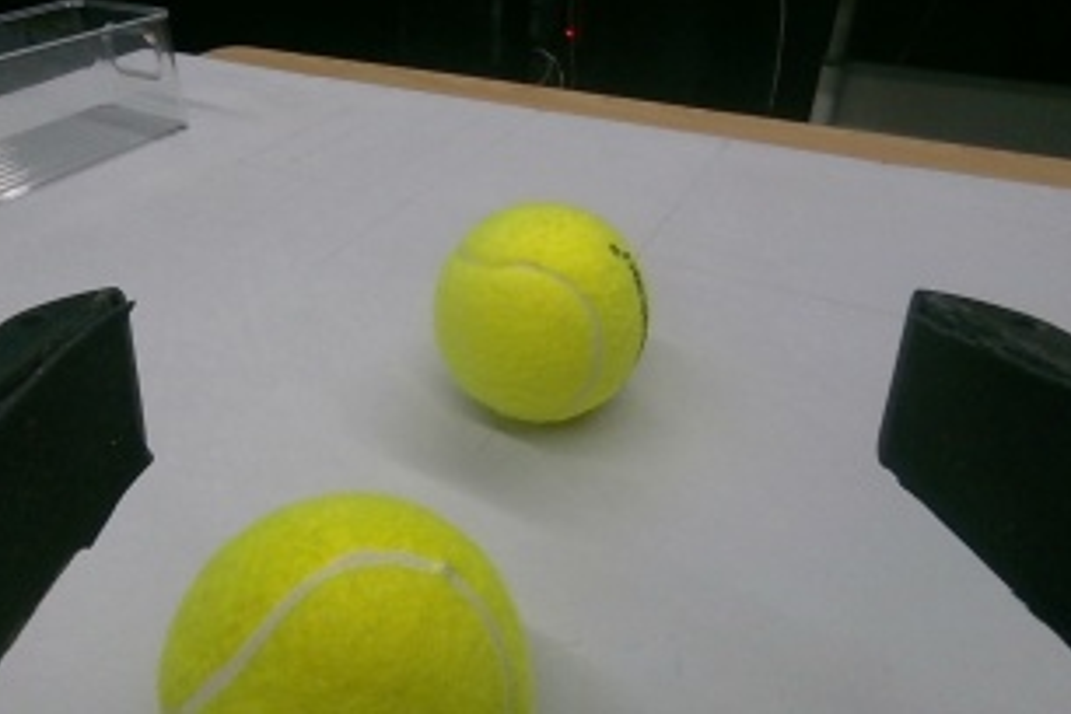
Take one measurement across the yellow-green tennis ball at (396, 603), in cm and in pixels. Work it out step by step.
Actual size ≈ 5.6 cm
Endpoints: (183, 603), (512, 603)
Size in pixels = 512 − 183 = 329 px
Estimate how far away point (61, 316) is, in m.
0.082
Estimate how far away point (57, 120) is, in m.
0.417
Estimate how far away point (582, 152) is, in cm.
42.4
